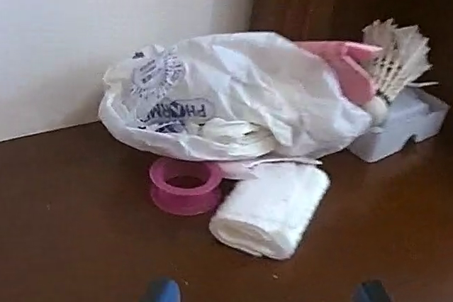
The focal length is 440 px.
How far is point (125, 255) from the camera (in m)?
0.23
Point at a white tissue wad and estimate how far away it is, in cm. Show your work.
Location: (266, 212)
Edge pixels: (235, 186), (307, 224)
Size in the image = √((307 − 235)² + (224 − 186)²) = 81 px
Physical size ≈ 4.8 cm
Depth = focal length × physical size / size in the image = 440 × 4.8 / 81 = 26.1 cm
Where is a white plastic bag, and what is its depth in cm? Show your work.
Location: (247, 93)
Edge pixels: (102, 101), (341, 92)
Size in the image = √((341 − 102)² + (101 − 92)²) = 239 px
Physical size ≈ 15.0 cm
Depth = focal length × physical size / size in the image = 440 × 15.0 / 239 = 27.6 cm
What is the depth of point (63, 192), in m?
0.26
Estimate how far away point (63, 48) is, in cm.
27.7
